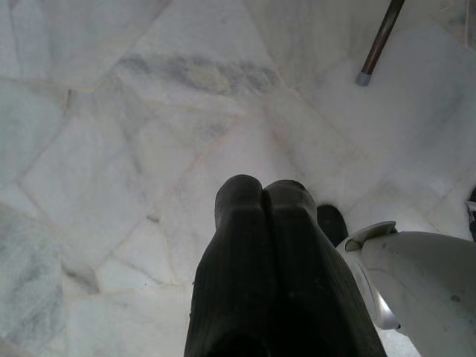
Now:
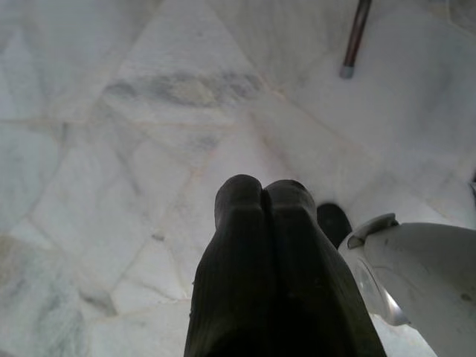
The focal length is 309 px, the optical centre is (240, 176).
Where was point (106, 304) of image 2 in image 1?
[89, 281]
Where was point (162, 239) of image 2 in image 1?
[157, 221]
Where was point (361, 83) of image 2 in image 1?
[375, 92]
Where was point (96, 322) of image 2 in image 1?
[76, 298]
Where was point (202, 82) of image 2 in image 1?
[219, 69]
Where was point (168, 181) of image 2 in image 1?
[171, 163]
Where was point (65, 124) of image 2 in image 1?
[70, 91]
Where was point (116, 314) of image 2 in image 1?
[98, 292]
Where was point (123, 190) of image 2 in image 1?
[123, 166]
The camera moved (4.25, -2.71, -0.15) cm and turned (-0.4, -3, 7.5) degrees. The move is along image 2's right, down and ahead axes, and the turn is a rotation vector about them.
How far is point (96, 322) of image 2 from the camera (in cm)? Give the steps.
Same point in image 1: (76, 298)
Lens distortion: small
Corrected for the turn = (76, 298) rotated by (0.4, 3, -7.5) degrees = (113, 311)
Disparity in x = 113 - 96 = 17 px
Pixels from centre = 113 - 240 = -127 px
Depth = (focal length · move right - pixels from centre · move ahead) / disparity = (309 · 4.25 - (-127) · (-0.15)) / 17 = (1313.25 - 19.05) / 17 = 1294.2 / 17 = 76.1 cm
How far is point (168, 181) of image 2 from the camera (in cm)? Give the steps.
Same point in image 1: (171, 163)
Lens distortion: small
Corrected for the turn = (171, 163) rotated by (0.4, 3, -7.5) degrees = (187, 169)
Disparity in x = 187 - 168 = 19 px
Pixels from centre = 187 - 240 = -53 px
Depth = (focal length · move right - pixels from centre · move ahead) / disparity = (309 · 4.25 - (-53) · (-0.15)) / 19 = (1313.25 - 7.95) / 19 = 1305.3 / 19 = 68.7 cm
